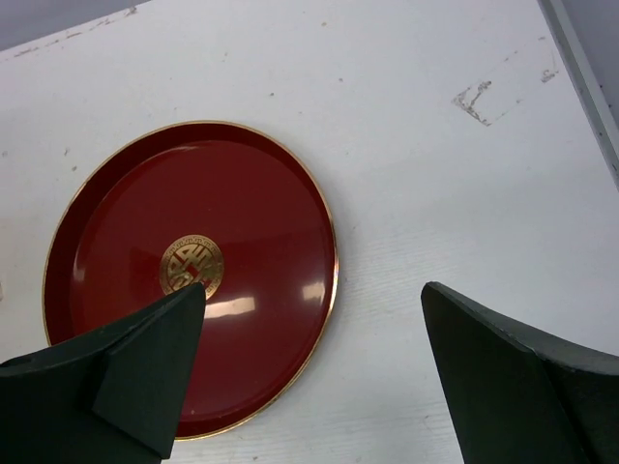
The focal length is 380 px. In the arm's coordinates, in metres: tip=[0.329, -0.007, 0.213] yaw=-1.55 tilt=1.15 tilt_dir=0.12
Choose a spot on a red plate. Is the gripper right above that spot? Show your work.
Red plate: pixel (207, 203)
Spot straight below the gripper: (363, 316)
Offset right in the picture: about -0.157 m
Offset up in the picture: about 0.115 m
Picture right, in the arm's axes = (cos(yaw), sin(yaw)) = (cos(-1.55), sin(-1.55)) = (0.021, -1.000)
Picture up, in the arm's axes = (-sin(yaw), cos(yaw)) = (1.000, 0.021)
Move = offset right * picture right + offset up * picture up = -0.157 * (0.021, -1.000) + 0.115 * (1.000, 0.021) = (0.112, 0.159) m
Target = tip + move = (0.329, -0.007) + (0.112, 0.159) = (0.441, 0.152) m
Length of the move = sqrt(0.112^2 + 0.159^2) = 0.194 m
Lined up (within 0.02 m)? 0.194 >= 0.02, so no
